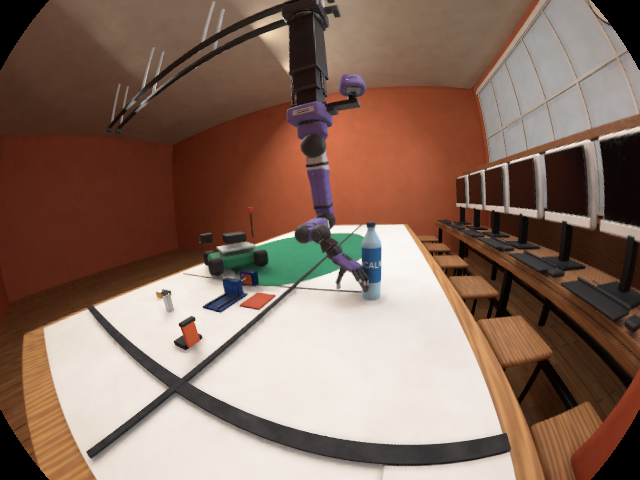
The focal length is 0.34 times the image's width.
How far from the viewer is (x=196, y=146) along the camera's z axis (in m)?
6.000

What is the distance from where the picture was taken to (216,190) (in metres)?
5.991

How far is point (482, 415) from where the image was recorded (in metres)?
0.230

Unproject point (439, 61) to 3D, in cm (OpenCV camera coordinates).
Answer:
(227.9, -340.4, 272.0)

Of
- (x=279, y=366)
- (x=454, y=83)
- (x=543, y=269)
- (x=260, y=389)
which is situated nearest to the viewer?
(x=260, y=389)

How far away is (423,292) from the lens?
825 millimetres

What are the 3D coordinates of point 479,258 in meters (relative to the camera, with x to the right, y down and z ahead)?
(3.316, 0.385, 3.686)

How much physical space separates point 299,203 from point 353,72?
3306 millimetres

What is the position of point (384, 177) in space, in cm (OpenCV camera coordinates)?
(142.5, -138.0, 454.3)

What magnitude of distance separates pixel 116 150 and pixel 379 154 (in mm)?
7623

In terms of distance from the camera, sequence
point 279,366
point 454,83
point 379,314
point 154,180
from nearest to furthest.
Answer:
point 279,366, point 379,314, point 454,83, point 154,180

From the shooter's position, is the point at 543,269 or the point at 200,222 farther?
the point at 200,222

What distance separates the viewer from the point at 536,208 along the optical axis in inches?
49.22

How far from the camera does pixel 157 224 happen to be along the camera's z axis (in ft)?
19.986

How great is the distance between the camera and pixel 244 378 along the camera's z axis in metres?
0.419

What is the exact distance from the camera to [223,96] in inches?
156.83

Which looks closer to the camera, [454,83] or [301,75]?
[301,75]

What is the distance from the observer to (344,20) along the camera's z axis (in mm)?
1991

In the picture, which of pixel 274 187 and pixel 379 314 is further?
pixel 274 187

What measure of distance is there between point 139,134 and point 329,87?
580.4 cm

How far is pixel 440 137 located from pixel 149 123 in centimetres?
747.5

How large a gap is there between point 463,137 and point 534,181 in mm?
3423

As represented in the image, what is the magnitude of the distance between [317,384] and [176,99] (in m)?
5.715
